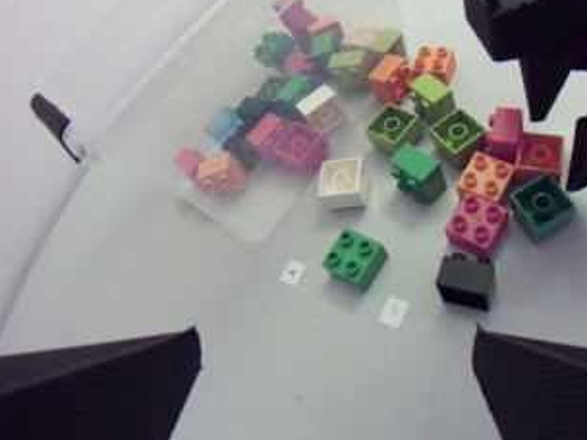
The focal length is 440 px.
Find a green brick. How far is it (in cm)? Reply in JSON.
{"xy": [356, 259], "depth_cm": 28.4}
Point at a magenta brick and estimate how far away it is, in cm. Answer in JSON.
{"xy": [475, 228], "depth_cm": 26.4}
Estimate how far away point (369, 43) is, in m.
0.332
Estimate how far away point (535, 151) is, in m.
0.273
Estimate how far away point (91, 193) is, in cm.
48.6
